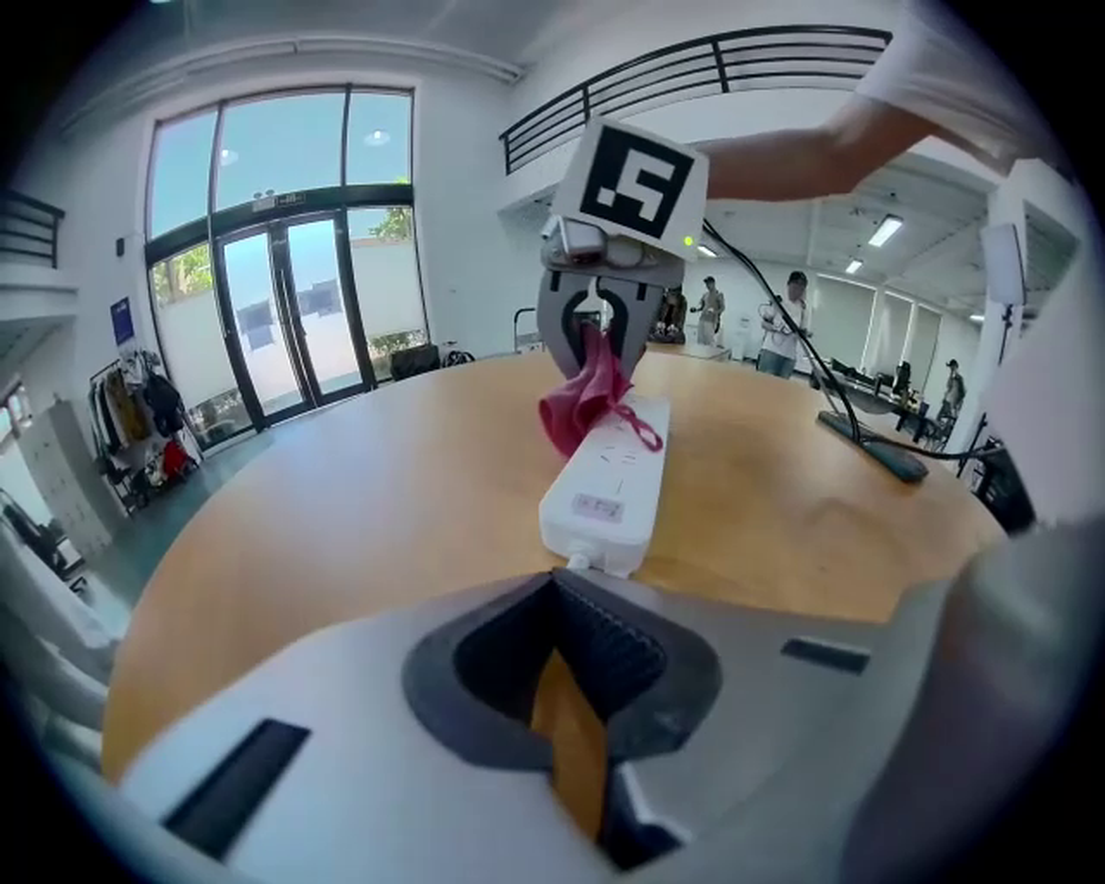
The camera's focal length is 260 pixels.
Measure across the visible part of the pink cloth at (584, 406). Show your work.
Real span: about 7.7 cm
Opposite edges: (544, 428), (629, 382)
Span in pixels = sqrt((629 - 544)^2 + (428 - 382)^2) = 97 px
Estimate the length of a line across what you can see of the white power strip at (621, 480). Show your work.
Real span: about 5.2 cm
Opposite edges: (568, 463), (658, 493)
Span in pixels = sqrt((658 - 568)^2 + (493 - 463)^2) = 95 px
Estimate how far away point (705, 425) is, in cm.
28.1
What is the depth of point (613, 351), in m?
0.205
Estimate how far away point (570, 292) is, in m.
0.180
